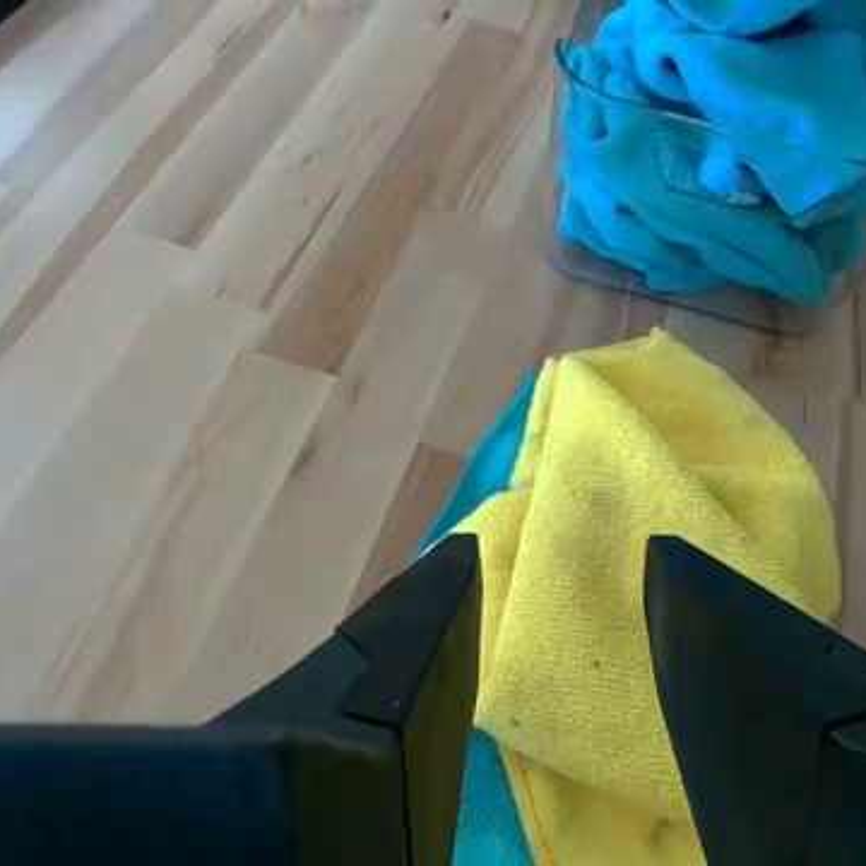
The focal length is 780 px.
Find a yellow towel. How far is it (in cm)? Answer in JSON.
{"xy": [653, 458], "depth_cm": 24.8}
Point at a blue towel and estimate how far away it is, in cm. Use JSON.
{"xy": [487, 797], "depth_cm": 24.7}
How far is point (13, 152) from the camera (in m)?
0.391
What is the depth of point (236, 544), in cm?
29.6
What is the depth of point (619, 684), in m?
0.223
